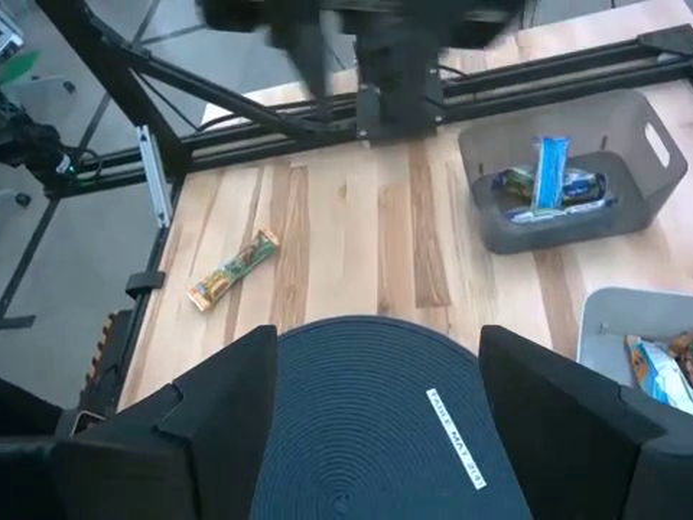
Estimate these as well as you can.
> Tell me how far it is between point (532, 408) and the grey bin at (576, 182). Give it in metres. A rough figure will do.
0.50 metres
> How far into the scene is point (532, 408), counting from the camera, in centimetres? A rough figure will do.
8 centimetres
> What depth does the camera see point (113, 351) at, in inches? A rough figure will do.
23 inches
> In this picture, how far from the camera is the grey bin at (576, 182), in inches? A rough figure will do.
20 inches
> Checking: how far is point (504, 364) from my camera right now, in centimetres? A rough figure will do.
9 centimetres
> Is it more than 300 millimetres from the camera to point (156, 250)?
Yep
